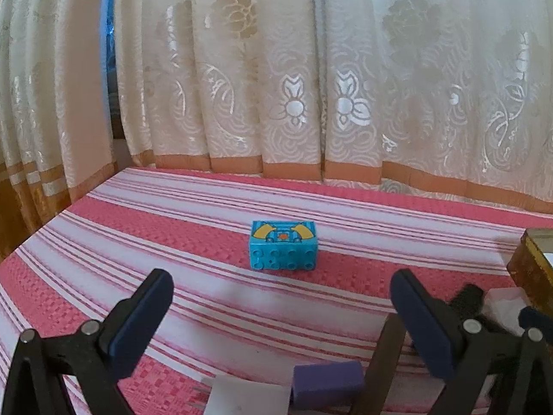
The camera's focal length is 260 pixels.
Turn the picture a full 360 degrees. Is the brown bar now to the left or right of the blue toy brick located at [283, 245]?
Answer: Right.
If the camera pans right, does the brown bar leave the frame later or earlier than whatever is at the centre right now?
Answer: Later.
Suppose the arm on whichever side of the frame is closer handles the pink striped cloth located at [159, 237]. Is that the right-side arm?
Answer: No.
A scan reads the image's pixels row by row starting from the bottom. Which does it reach first, the brown bar or the blue toy brick located at [283, 245]?
Answer: The brown bar.
